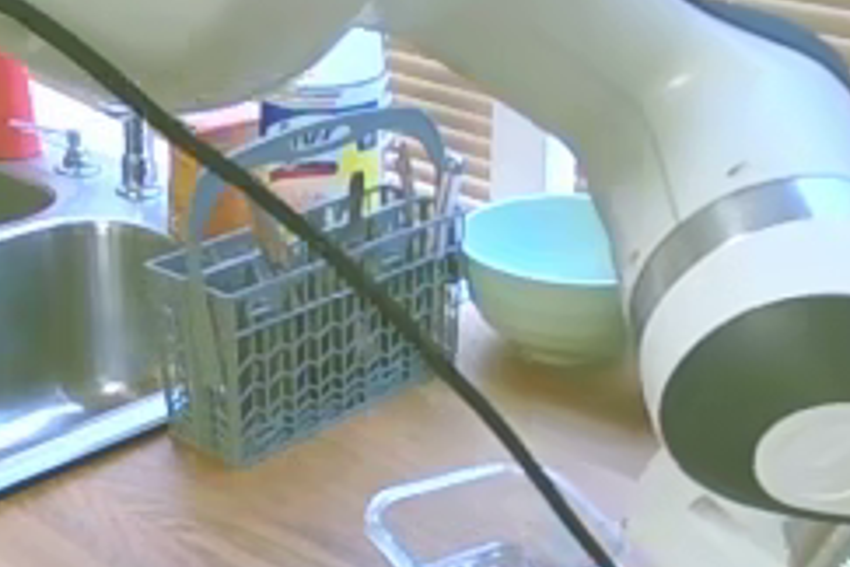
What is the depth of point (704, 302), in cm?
38.0
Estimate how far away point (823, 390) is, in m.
0.364
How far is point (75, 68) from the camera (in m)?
0.287
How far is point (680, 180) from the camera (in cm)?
41.3
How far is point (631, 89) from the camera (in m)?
0.438
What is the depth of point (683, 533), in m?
0.560
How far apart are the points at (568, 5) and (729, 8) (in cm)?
7.1
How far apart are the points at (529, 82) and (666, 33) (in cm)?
4.6
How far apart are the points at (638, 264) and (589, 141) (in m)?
0.058
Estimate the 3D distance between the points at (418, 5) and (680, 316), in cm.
11.8
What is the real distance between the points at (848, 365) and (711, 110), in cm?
10.7
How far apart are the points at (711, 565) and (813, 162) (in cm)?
20.3
